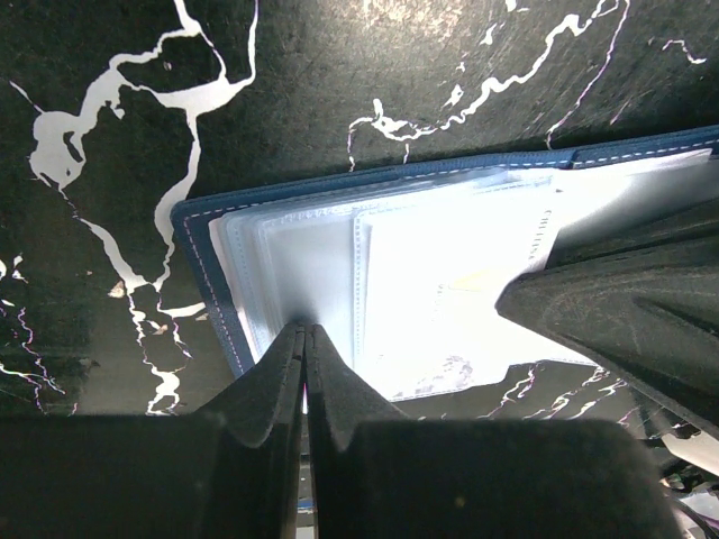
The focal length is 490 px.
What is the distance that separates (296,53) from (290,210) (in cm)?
3.8

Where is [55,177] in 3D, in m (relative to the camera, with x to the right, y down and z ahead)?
(-0.070, -0.021, 0.104)

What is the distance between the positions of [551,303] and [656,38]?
7.0cm

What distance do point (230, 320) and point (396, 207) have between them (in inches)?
2.57

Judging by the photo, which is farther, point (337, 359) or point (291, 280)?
point (291, 280)

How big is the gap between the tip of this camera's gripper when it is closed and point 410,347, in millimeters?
41

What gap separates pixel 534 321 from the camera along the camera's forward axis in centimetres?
15.2

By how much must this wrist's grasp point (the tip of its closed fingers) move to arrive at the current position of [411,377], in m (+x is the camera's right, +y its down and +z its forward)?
(0.037, 0.021, 0.035)

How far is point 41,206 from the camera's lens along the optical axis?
0.358 feet

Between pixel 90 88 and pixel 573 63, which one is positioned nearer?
pixel 90 88

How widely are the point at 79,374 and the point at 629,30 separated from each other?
0.190m

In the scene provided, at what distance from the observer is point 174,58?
0.091m

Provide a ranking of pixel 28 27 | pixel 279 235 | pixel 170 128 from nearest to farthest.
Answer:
pixel 28 27 → pixel 170 128 → pixel 279 235

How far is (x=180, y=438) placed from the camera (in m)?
0.031

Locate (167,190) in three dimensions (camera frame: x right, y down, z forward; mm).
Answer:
(-46, -19, 114)

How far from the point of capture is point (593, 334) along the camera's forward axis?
14.7 cm

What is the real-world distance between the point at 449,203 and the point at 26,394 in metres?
0.167

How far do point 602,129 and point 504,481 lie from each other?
0.120 m

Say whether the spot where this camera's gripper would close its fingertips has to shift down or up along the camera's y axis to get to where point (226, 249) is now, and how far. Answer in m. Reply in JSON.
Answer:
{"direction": "up", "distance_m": 0.024}

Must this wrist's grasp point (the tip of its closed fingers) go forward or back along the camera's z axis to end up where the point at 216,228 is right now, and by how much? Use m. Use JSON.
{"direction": "back", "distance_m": 0.025}

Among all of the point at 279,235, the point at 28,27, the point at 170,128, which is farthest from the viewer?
the point at 279,235

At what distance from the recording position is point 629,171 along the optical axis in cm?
13.5

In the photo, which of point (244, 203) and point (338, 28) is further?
point (244, 203)

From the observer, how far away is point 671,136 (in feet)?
0.431

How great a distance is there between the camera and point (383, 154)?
12.0cm

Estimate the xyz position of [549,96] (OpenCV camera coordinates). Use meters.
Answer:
(0.044, -0.040, 0.117)

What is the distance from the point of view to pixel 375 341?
0.164 m
